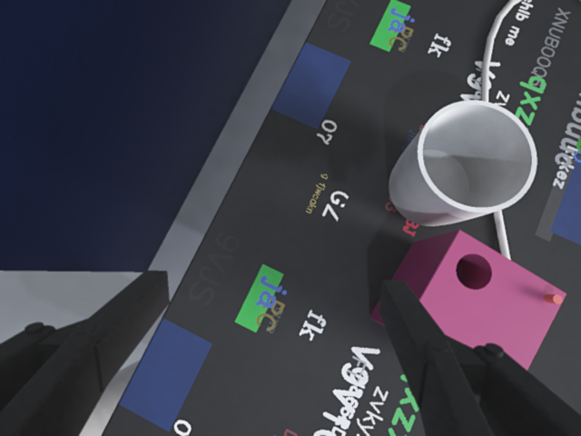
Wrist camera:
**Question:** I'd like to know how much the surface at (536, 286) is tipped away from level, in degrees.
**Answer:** 0

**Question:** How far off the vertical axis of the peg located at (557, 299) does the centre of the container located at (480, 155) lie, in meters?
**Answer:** 0.089

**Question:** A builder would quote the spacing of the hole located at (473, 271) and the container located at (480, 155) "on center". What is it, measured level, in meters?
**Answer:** 0.070

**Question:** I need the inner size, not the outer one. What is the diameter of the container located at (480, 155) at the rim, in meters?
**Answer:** 0.065

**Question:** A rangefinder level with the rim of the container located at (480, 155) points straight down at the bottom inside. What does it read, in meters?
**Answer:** 0.071

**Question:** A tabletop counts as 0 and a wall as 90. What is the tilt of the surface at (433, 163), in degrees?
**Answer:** 0

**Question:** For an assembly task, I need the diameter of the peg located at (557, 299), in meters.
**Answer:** 0.005

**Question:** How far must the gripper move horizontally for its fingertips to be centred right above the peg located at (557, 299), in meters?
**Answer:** 0.149

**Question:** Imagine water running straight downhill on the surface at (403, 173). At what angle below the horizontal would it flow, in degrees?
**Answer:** 89

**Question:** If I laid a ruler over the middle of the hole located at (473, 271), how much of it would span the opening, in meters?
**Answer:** 0.020

